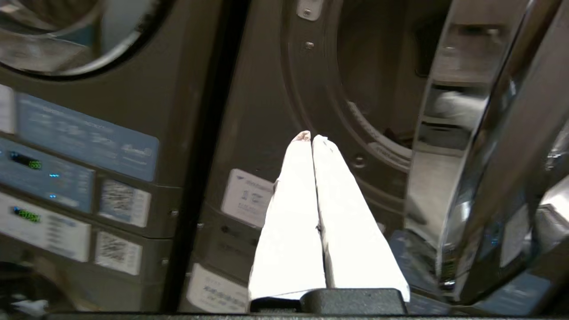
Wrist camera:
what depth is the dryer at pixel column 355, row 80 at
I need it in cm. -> 47.8 centimetres
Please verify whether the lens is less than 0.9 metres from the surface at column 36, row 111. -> yes
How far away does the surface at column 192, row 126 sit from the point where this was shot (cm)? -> 54.4 centimetres
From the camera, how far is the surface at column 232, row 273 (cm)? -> 59.0 centimetres
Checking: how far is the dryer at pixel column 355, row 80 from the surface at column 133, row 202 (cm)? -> 49.0 centimetres
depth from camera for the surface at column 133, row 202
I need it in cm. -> 59.2 centimetres
